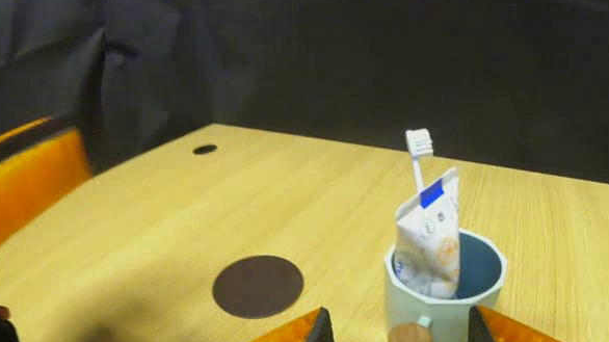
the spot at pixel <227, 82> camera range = 28.0 in
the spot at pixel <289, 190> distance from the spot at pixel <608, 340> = 17.2 in
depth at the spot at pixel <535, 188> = 15.8 in
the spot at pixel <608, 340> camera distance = 6.1 in
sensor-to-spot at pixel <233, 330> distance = 10.3 in
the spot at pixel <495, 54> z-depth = 14.5 in
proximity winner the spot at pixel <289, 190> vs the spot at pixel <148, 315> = the spot at pixel <148, 315>
